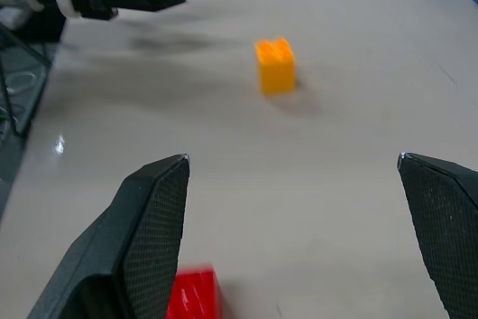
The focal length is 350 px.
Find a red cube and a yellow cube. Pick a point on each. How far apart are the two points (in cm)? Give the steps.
Red cube: pixel (194, 311), depth ≈ 14.9 cm
Yellow cube: pixel (276, 60), depth ≈ 28.7 cm
Offset in the image plane ≈ 13.9 cm
Depth offset = 28.7 - 14.9 = 13.8 cm
Total distance = √(offset in the image plane² + depth offset²) = √(13.9² + 13.8²) = 19.6 cm
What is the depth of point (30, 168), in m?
0.257
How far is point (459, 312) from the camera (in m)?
0.072
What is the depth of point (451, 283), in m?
0.074
